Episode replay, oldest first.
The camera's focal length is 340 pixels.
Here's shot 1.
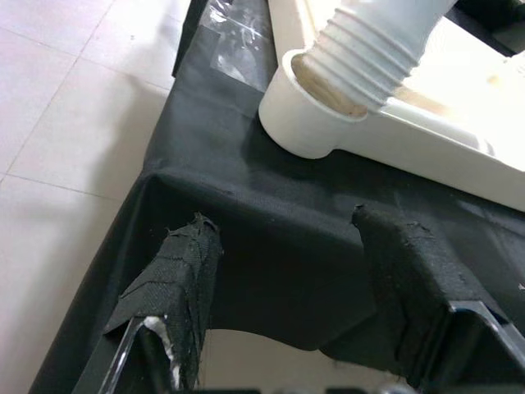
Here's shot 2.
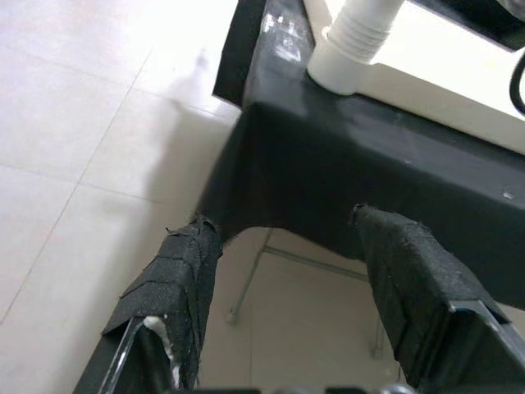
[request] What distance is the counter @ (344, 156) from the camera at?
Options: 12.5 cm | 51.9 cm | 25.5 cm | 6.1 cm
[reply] 25.5 cm
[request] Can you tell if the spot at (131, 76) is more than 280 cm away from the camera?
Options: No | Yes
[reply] No
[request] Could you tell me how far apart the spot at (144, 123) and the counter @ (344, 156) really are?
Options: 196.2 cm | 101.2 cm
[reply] 101.2 cm
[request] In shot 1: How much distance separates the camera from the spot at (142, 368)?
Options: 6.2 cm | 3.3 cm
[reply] 6.2 cm
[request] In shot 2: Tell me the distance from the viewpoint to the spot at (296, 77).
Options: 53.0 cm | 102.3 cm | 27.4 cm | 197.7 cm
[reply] 27.4 cm
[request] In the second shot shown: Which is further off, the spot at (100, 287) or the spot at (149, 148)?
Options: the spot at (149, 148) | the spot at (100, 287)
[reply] the spot at (149, 148)
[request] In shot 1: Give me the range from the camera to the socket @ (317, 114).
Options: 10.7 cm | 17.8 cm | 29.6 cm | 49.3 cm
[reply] 17.8 cm
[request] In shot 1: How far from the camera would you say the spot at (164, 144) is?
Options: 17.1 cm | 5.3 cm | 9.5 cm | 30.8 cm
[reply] 17.1 cm
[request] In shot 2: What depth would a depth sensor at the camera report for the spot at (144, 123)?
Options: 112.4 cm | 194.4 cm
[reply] 112.4 cm
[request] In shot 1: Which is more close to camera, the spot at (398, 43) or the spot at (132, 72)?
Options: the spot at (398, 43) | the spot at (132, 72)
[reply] the spot at (398, 43)
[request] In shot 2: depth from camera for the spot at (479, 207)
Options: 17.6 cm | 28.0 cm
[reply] 28.0 cm
